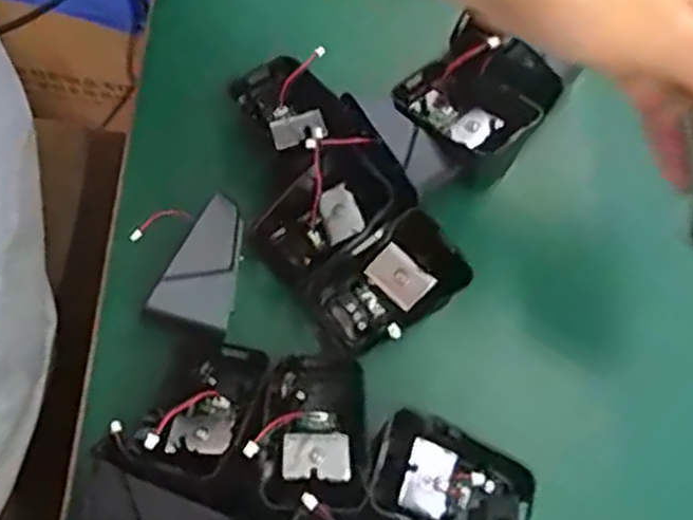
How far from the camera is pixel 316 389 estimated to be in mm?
365

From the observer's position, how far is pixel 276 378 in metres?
0.360

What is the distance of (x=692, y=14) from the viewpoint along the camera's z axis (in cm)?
26.7

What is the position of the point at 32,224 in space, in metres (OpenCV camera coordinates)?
(-0.196, -0.022, 0.453)

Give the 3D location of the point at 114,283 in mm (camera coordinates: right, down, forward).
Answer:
(-118, 11, 377)

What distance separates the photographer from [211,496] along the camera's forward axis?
1.028 ft

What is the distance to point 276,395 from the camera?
35.7 cm

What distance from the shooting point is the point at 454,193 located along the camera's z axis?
40.2 cm

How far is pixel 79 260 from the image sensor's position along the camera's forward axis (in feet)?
1.623

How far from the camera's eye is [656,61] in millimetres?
273

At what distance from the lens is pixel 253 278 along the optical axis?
386 mm

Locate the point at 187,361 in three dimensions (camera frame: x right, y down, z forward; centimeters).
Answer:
(-7.7, 4.7, 36.5)
